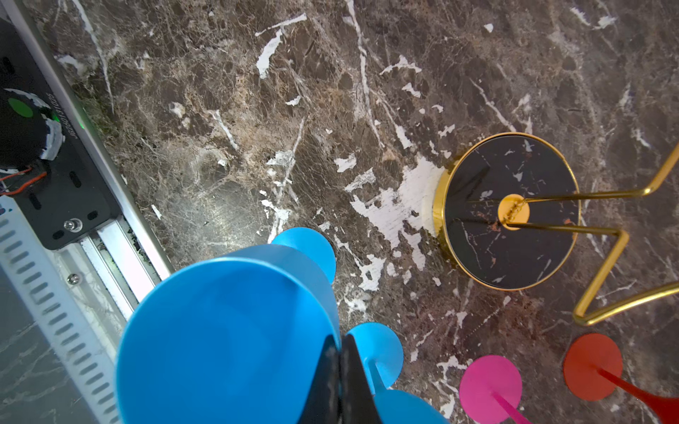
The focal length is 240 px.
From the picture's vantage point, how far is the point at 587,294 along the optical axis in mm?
147

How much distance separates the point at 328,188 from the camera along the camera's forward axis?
253 mm

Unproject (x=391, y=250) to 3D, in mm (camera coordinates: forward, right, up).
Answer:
(259, 59, -38)

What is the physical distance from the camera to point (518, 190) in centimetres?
24.8

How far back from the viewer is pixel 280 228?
250 mm

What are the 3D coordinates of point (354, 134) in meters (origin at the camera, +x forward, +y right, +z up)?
(0.253, 0.019, 0.078)

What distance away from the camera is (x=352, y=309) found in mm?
257

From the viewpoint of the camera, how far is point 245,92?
0.799ft

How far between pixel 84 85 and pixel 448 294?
16.70 inches

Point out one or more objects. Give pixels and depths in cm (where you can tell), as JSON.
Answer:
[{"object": "table", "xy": [257, 110], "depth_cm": 24.5}, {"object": "blue wine glass", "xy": [227, 337]}]

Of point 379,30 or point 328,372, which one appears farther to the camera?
point 379,30

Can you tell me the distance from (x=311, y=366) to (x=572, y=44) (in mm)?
407

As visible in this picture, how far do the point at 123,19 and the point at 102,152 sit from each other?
125mm

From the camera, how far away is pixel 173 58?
0.778 ft

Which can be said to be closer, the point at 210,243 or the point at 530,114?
the point at 210,243

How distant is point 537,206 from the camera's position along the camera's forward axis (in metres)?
0.250

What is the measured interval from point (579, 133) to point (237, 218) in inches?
15.54

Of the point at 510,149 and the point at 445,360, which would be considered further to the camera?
the point at 445,360
